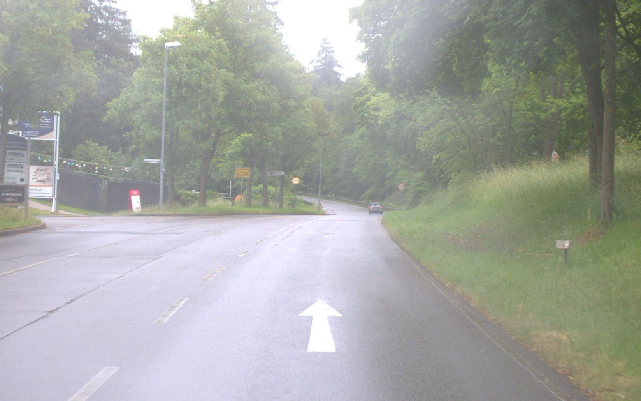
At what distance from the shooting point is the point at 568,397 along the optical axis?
9592mm

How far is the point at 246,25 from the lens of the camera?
78.8 m

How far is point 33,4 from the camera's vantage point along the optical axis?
3842cm

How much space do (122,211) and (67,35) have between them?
3345cm

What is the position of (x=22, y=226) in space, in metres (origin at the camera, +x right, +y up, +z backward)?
(-7.98, -0.71, -35.63)

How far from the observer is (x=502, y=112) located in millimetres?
54651

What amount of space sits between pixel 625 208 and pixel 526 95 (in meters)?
30.8

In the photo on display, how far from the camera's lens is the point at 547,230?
30.4 m

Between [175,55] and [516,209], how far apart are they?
33.3 m

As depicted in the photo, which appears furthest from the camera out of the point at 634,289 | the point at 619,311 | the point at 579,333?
the point at 634,289

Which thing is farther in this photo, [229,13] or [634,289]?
[229,13]

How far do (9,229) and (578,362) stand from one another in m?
25.2

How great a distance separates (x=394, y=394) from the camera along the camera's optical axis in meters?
9.47

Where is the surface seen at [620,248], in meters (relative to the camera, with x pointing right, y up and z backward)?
(4.91, -0.77, -21.91)

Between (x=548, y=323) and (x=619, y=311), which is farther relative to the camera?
(x=619, y=311)

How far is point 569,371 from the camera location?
35.6 feet

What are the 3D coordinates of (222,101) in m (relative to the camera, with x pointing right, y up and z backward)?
(-5.32, 5.31, -71.92)

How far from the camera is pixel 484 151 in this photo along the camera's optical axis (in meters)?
62.0

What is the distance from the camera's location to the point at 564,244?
2531 centimetres

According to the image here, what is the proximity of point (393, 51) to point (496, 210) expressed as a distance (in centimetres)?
1347

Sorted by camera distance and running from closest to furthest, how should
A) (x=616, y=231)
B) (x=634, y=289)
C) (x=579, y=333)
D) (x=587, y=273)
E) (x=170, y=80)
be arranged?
1. (x=579, y=333)
2. (x=634, y=289)
3. (x=587, y=273)
4. (x=616, y=231)
5. (x=170, y=80)

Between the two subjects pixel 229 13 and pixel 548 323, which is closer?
pixel 548 323

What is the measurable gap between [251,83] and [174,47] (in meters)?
8.58
